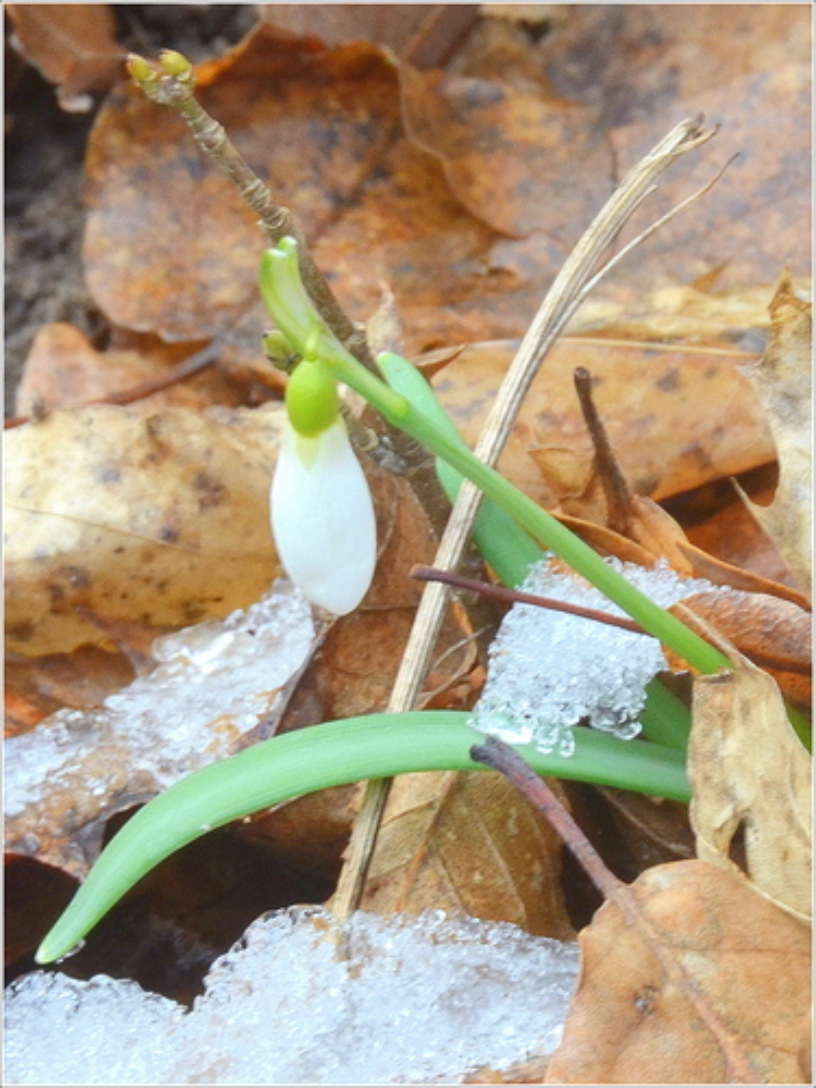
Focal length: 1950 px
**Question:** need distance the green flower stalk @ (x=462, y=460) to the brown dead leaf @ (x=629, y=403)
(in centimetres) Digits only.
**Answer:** 7.0

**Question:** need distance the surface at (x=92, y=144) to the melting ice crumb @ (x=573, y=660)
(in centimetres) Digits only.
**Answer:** 14.2

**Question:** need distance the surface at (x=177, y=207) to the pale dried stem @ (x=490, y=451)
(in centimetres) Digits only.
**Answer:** 11.3

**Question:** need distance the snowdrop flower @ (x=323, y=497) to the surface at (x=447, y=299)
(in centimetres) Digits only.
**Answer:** 13.0

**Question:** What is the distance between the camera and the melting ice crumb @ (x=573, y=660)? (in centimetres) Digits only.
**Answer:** 17.5

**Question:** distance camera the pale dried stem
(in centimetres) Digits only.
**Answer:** 18.4

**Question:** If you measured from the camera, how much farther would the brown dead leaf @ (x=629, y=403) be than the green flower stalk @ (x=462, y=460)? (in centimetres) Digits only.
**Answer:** 6.6

